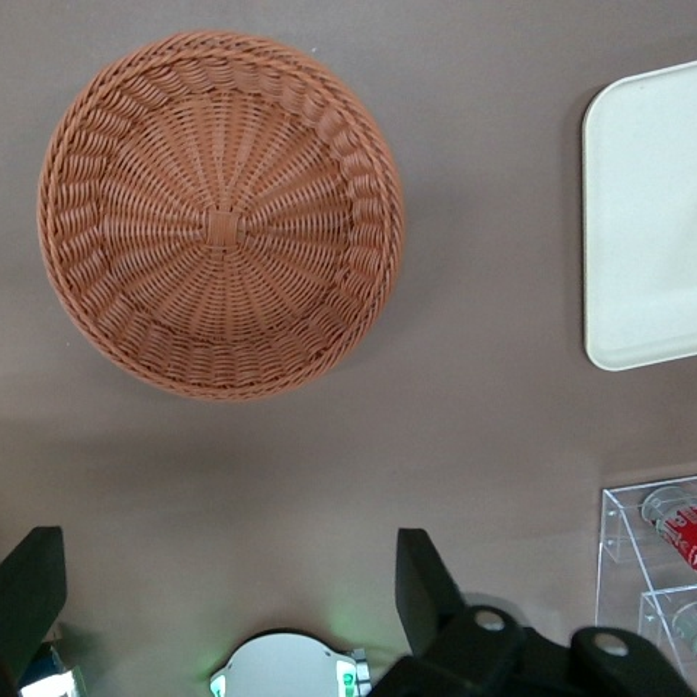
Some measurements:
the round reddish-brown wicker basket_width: 11 inches
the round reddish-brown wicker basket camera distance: 19 inches
